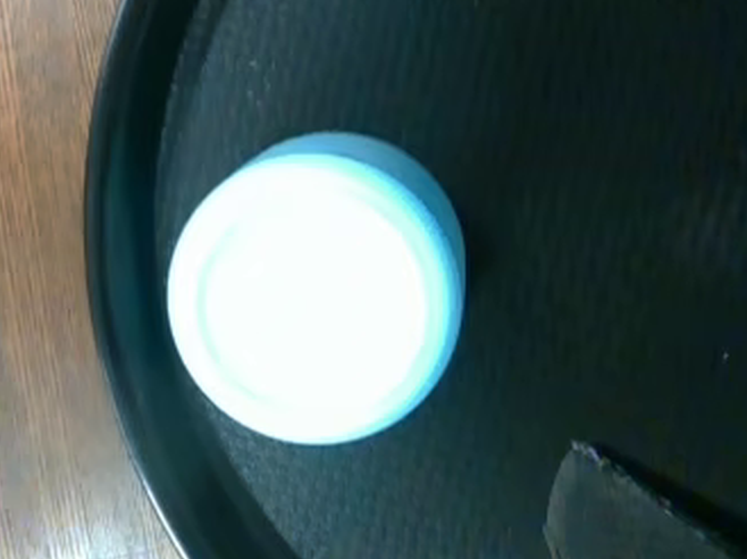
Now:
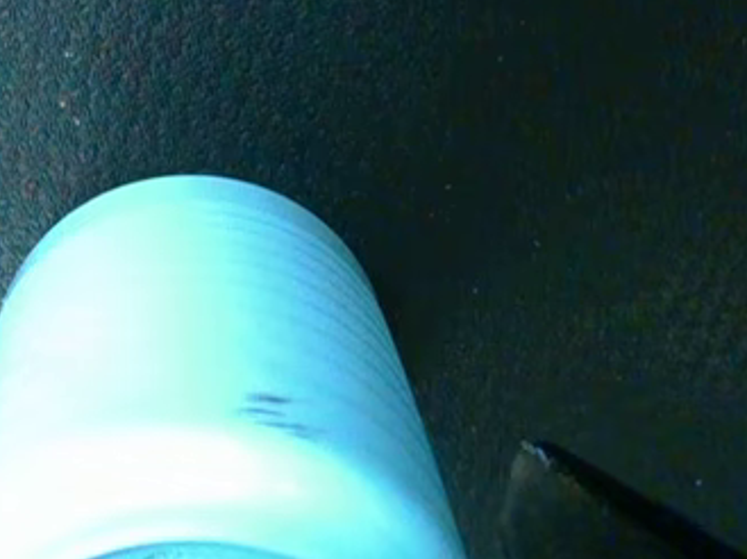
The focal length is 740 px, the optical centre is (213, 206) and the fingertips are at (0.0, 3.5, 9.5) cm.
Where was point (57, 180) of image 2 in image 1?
[246, 142]
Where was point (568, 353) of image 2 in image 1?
[601, 246]
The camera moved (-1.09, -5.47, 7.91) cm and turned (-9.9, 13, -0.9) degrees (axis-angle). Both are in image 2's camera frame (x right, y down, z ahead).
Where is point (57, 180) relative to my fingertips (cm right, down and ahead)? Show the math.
Match in image 1: (246, 142)
Lens distortion: small
Corrected for the turn = (246, 142) rotated by (9.9, -13, 0.9) degrees = (77, 6)
Shift in y = 6 - 180 = -174 px
Pixels from centre = 6 - 206 = -200 px
Depth = (focal length × move down - pixels from centre × move ahead) / shift = (740 × (-5.47) - (-200) × 7.91) / (-174) = (-4047.8 - (-1582)) / (-174) = -2465.8 / (-174) = 14.2 cm
Right of the camera = (x - centre x) × depth / focal length = (57 - 213) × 14.2 / 740 = -3.0 cm
Down from the camera = (y - centre y) × depth / focal length = (180 - 206) × 14.2 / 740 = -0.5 cm
From the fingertips = (right, down, depth) - fingertips = (-3.0, -0.5, 14.2) - (0.0, 3.5, 9.5) = (-3.0, -4.0, 4.7) cm
Between the fingers? no
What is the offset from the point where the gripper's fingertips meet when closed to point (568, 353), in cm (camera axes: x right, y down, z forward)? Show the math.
Match in image 1: (601, 246)
Lens distortion: small
Corrected for the turn = (601, 246) rotated by (9.9, -13, 0.9) degrees = (408, 124)
Shift in y = 124 - 353 = -229 px
Pixels from centre = 124 - 206 = -82 px
Depth = (focal length × move down - pixels from centre × move ahead) / shift = (740 × (-5.47) - (-82) × 7.91) / (-229) = (-4047.8 - (-648.62)) / (-229) = -3399.18 / (-229) = 14.8 cm
Right of the camera = (x - centre x) × depth / focal length = (568 - 213) × 14.8 / 740 = 7.1 cm
Down from the camera = (y - centre y) × depth / focal length = (353 - 206) × 14.8 / 740 = 2.9 cm
From the fingertips = (right, down, depth) - fingertips = (7.1, 2.9, 14.8) - (0.0, 3.5, 9.5) = (7.1, -0.6, 5.3) cm
Between the fingers? no
